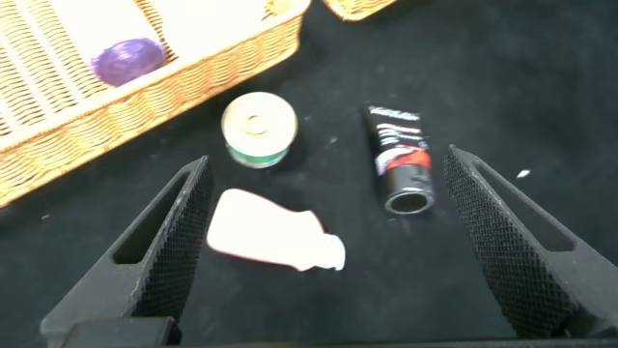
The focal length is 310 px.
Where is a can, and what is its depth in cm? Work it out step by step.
Position in the image: (258, 122)
Endpoints: (259, 92), (259, 167)
Span in the image = 167 - 92 = 75 px
True span ≈ 7.1 cm
Distance = focal length × true span / span in the image = 310 × 7.1 / 75 = 29.3 cm
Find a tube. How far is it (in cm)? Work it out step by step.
Position in the image: (402, 158)
Endpoints: (375, 162), (426, 151)
Span in the image = √((426 - 375)² + (162 - 151)²) = 52 px
True span ≈ 4.9 cm
Distance = focal length × true span / span in the image = 310 × 4.9 / 52 = 29.2 cm
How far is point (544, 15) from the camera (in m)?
0.47
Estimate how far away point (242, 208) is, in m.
0.26
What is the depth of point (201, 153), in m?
0.30
